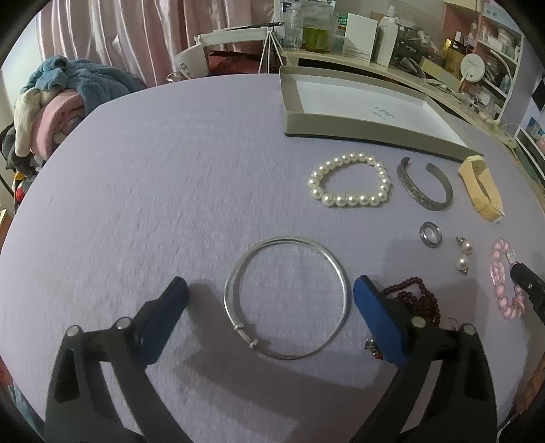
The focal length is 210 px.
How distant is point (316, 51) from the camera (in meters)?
0.504

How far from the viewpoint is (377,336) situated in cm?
7.5

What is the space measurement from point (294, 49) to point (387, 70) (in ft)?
1.110

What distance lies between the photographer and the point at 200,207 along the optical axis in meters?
0.145

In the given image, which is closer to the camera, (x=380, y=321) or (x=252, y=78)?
(x=380, y=321)

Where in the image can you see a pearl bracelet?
(349, 184)

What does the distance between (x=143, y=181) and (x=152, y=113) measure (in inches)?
6.25

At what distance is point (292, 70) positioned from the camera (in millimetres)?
277

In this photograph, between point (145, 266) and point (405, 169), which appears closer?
point (145, 266)

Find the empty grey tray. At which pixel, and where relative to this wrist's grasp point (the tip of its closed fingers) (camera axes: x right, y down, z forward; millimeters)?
(358, 126), offset (84, -128, 46)

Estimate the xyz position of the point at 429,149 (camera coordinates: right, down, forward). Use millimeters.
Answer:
(187, -87, 185)

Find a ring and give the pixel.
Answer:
[431, 235]

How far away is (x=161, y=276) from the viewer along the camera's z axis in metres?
0.116

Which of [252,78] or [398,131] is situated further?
[252,78]

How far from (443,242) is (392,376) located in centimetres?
11.3

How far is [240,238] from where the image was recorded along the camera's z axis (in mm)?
132

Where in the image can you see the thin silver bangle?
[286,300]

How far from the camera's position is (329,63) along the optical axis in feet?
1.783

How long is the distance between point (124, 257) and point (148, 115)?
9.19 inches

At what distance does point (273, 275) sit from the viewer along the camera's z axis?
119 millimetres

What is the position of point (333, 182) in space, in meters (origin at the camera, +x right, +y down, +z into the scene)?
(0.050, -0.032, 0.160)

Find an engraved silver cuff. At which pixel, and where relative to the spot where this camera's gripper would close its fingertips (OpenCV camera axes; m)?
[424, 189], offset (0.147, -0.066, 0.029)
